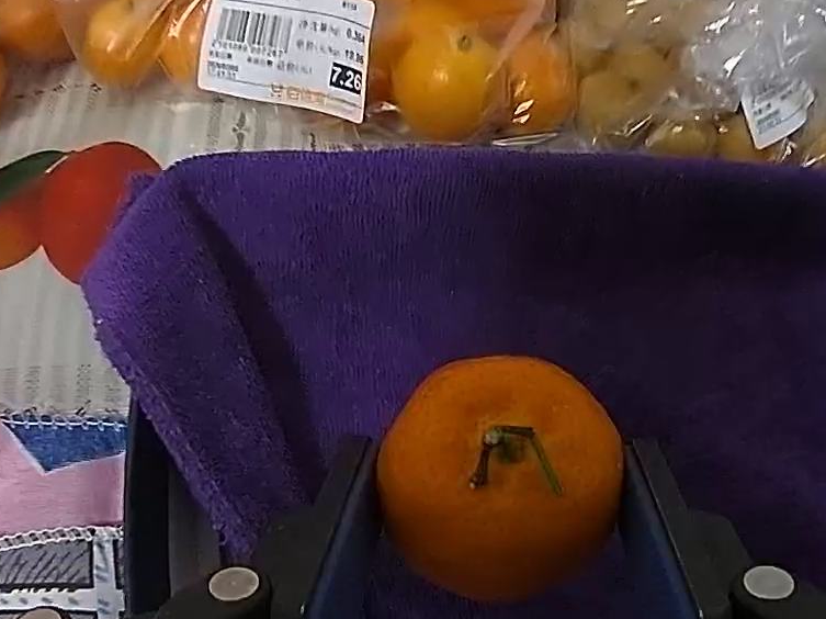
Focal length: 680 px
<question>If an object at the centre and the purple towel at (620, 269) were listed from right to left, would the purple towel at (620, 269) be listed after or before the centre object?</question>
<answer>before</answer>
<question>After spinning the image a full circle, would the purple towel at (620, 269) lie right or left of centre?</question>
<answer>right</answer>
